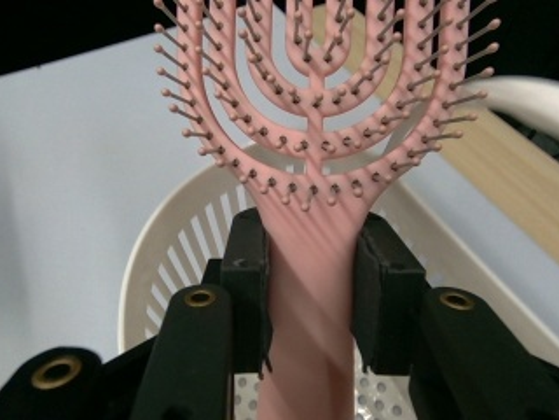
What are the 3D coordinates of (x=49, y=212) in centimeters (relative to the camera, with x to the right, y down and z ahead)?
(-16.2, 0.2, 26.2)

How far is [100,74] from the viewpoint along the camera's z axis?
356mm

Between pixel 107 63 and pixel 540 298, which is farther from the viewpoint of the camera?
pixel 107 63

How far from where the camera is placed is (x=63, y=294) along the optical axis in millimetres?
226

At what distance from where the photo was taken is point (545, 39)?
101.6 centimetres

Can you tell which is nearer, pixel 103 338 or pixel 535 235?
pixel 103 338

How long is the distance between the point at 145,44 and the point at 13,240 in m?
0.238

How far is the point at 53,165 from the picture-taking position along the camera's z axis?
0.288m

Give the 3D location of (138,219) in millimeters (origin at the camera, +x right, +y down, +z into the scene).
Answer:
(-97, 7, 259)

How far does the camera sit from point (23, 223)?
257 mm

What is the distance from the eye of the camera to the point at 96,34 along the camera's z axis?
0.448 m

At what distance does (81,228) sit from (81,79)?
0.175m

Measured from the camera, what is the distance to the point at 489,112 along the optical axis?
349 millimetres

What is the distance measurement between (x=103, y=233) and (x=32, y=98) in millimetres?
177

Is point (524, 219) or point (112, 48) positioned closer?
point (524, 219)

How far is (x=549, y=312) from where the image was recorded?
22.0 centimetres

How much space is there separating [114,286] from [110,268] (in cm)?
1.3
